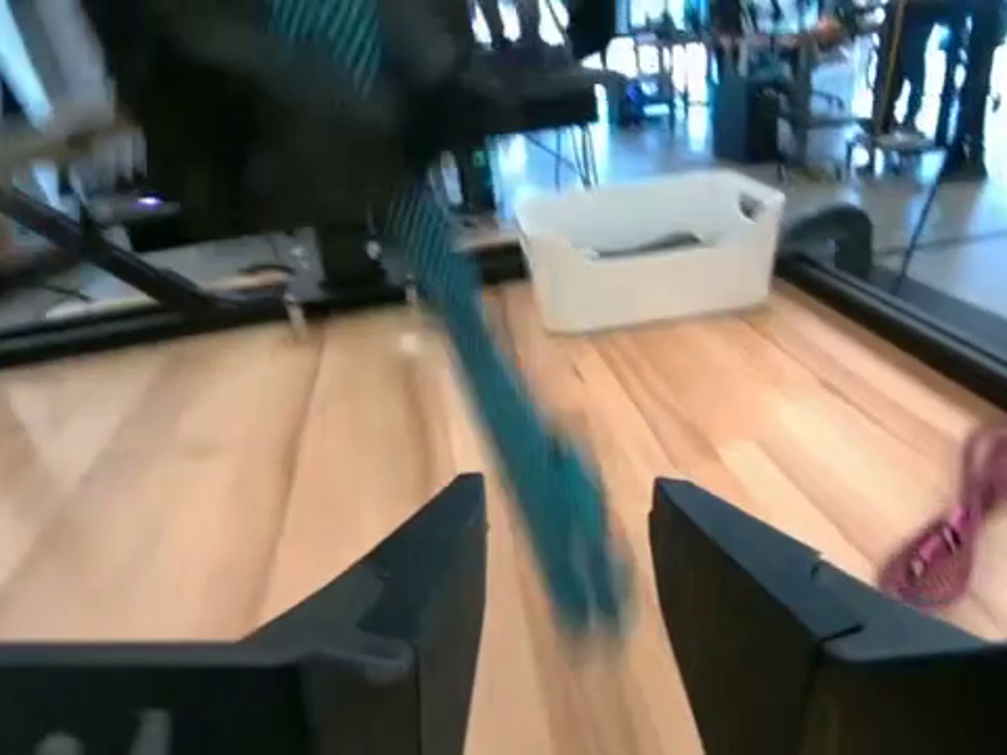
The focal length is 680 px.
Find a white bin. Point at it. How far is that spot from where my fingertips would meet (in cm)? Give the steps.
Where the fingertips would meet: pixel (577, 497), depth ~ 10.9 cm
White bin: pixel (611, 284), depth ~ 50.0 cm
Forward = object depth - fingertip depth = 50.0 - 10.9 = 39.1 cm
Right of the fingertips ~ 6.3 cm
Down from the fingertips ~ -9.0 cm
Total distance = sqrt(forward**2 + right**2 + down**2) = sqrt(39.1**2 + 6.3**2 + (-9.0)**2) = 40.6 cm
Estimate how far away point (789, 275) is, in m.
0.559
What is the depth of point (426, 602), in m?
0.064
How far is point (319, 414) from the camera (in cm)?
45.9
